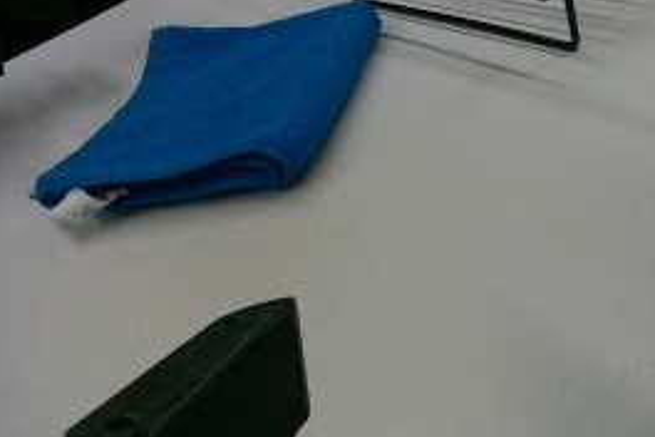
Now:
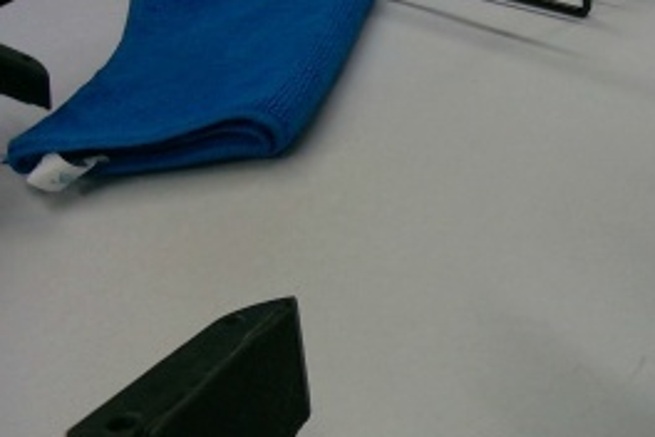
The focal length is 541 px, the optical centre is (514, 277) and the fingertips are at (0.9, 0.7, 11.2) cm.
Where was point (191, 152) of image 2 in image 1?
[204, 185]
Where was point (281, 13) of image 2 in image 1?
[289, 53]
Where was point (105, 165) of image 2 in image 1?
[125, 198]
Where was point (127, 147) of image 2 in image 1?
[146, 181]
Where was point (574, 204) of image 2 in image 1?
[563, 227]
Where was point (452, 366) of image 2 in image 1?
[448, 380]
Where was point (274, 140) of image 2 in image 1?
[282, 172]
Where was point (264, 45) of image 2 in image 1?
[273, 84]
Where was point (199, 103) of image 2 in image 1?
[213, 138]
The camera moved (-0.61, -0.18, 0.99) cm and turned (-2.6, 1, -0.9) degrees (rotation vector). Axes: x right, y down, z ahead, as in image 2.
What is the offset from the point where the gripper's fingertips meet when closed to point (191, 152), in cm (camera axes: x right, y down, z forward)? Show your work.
Same point in image 1: (204, 185)
Lens distortion: small
Corrected for the turn = (204, 185) rotated by (2.6, -1, 0.9) degrees = (190, 153)
Disparity in x = 190 - 191 = -1 px, too small to triangulate
Estimated depth: about 23.7 cm
Right of the camera: about -14.3 cm
Down from the camera: about -5.5 cm
From the fingertips = (right, down, depth) - fingertips = (-14.3, -5.5, 23.7) - (0.9, 0.7, 11.2) = (-15.2, -6.2, 12.5) cm
Between the fingers? no
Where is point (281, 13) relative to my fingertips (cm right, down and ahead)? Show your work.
Same point in image 1: (289, 53)
Lens distortion: small
Corrected for the turn = (289, 53) rotated by (2.6, -1, 0.9) degrees = (277, 18)
Disparity in y = 18 - 13 = 5 px, too small to triangulate
Estimated depth: about 28.8 cm
Right of the camera: about -12.5 cm
Down from the camera: about -14.2 cm
From the fingertips = (right, down, depth) - fingertips = (-12.5, -14.2, 28.8) - (0.9, 0.7, 11.2) = (-13.4, -14.9, 17.6) cm
Between the fingers? no
